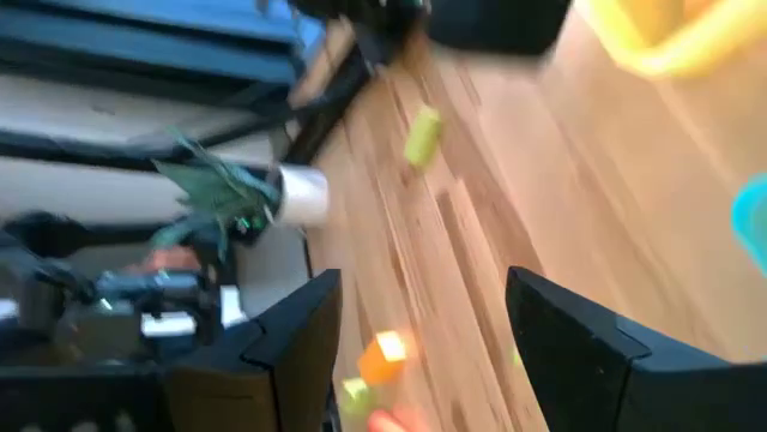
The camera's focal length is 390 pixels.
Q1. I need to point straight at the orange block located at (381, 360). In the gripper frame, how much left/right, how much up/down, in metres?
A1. 0.022 m left; 0.256 m down

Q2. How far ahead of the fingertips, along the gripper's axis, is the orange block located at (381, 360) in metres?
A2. 0.267 m

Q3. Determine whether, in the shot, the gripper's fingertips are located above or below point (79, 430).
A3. above

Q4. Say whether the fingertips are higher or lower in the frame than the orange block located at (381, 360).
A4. higher

